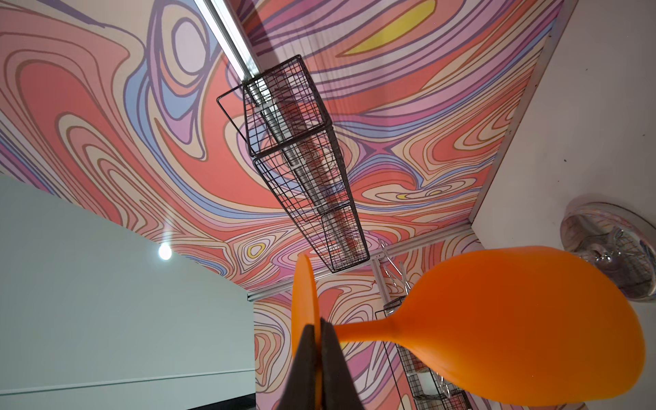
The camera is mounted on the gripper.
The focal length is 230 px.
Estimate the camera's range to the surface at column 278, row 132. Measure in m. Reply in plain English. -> Approximately 0.386 m.
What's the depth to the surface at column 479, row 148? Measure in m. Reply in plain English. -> Roughly 0.577 m from the viewpoint.
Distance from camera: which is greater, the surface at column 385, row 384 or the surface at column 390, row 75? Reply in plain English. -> The farther one is the surface at column 385, row 384.
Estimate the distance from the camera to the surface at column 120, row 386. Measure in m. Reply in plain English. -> I'd say 1.388 m.
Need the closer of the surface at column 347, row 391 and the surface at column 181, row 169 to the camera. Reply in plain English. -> The surface at column 347, row 391 is closer.
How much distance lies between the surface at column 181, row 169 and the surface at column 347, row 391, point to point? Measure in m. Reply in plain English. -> The distance is about 0.519 m.
